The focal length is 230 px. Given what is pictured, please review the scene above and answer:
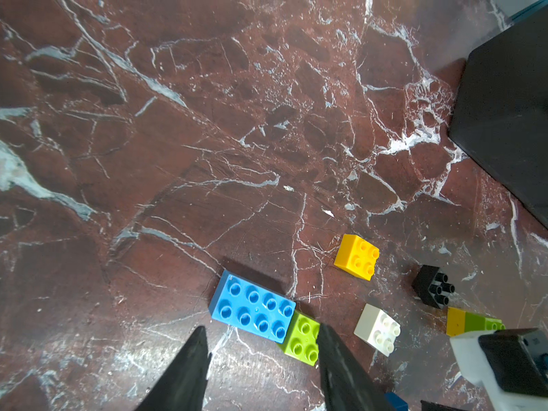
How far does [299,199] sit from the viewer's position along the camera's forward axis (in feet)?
0.734

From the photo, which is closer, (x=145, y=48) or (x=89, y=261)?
(x=89, y=261)

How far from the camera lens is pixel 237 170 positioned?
0.656 ft

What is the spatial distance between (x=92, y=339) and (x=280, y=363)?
0.485 ft

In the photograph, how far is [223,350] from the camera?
0.609 ft

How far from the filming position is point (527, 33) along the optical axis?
278mm

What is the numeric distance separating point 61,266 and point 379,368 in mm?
301

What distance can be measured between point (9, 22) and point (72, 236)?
13.9 centimetres

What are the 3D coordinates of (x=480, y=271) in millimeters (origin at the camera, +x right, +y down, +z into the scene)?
(285, 86, 334)

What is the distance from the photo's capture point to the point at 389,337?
234 mm

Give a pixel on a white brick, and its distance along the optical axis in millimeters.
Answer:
(377, 329), 229 millimeters

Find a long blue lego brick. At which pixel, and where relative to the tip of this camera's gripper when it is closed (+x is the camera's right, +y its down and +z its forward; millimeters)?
[252, 310], offset (-12, 27, 83)

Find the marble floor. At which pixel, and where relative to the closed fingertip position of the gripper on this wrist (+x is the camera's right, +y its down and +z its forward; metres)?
(147, 178), offset (-0.092, -0.069, 0.075)

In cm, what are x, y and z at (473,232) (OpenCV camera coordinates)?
(27.6, 3.5, 33.5)

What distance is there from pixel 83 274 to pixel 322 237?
0.643 ft

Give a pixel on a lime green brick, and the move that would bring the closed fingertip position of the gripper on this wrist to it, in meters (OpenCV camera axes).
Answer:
[301, 338], offset (0.028, 0.054, 0.099)

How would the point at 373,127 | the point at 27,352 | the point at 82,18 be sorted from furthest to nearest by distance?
the point at 373,127, the point at 82,18, the point at 27,352

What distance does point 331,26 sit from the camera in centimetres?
25.2

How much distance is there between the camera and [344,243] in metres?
0.236

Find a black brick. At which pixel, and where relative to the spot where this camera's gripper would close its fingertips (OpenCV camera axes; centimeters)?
(433, 286), offset (18.1, 3.4, 16.9)

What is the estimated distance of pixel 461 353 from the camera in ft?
0.592

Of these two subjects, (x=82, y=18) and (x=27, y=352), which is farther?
(x=82, y=18)

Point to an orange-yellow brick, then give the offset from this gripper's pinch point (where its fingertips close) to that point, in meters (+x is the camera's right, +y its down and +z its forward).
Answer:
[356,257], offset (0.082, -0.004, 0.126)
